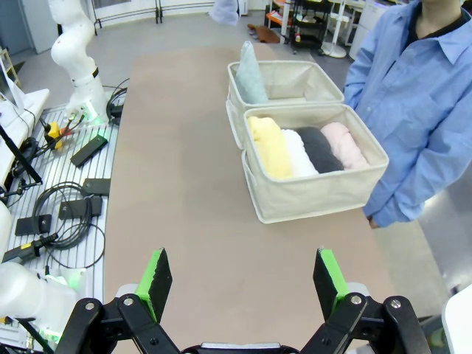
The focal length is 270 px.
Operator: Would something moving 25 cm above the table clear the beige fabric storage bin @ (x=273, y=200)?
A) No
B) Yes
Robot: B
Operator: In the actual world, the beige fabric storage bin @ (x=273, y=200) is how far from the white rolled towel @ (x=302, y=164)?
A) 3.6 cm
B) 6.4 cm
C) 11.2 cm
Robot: C
